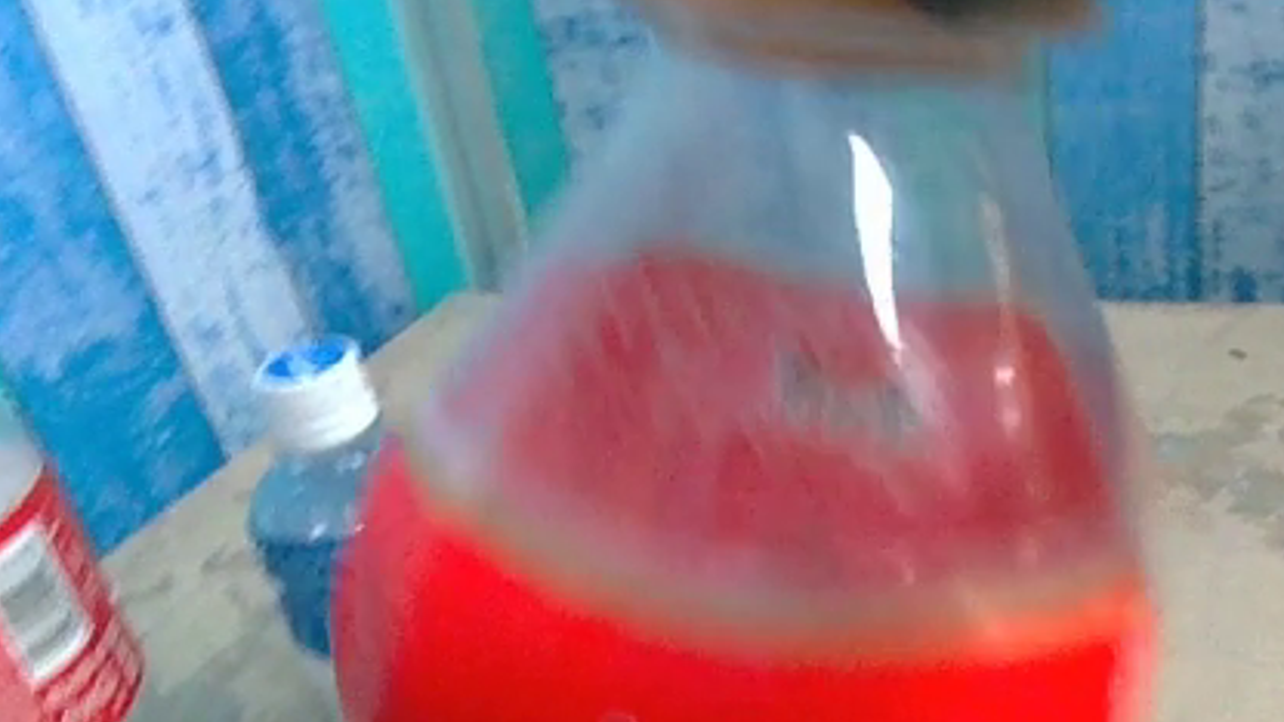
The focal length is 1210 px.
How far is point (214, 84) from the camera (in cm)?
67.2
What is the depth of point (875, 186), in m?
0.070
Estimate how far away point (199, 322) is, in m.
0.670
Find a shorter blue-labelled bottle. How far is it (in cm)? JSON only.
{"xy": [319, 405], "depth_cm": 34.1}
